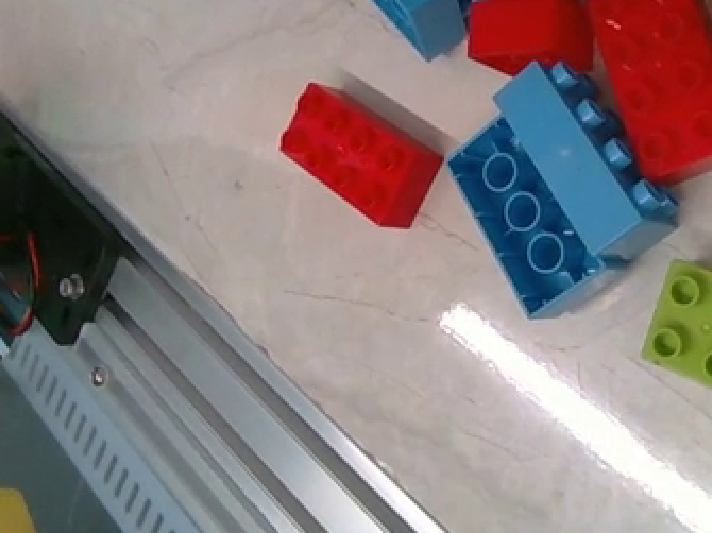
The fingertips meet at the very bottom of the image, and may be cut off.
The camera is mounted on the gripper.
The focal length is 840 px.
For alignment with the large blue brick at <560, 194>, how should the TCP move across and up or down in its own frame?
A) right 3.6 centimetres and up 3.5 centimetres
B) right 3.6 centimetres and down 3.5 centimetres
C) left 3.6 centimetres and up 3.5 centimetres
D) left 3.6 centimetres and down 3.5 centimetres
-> B
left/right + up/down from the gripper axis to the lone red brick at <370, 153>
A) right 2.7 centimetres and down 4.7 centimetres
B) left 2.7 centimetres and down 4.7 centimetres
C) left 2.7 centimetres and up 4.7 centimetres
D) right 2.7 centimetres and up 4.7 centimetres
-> B
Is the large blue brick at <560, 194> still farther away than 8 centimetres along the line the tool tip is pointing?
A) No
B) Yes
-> B
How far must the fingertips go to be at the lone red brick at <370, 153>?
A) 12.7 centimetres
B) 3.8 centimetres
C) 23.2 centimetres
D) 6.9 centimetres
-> C
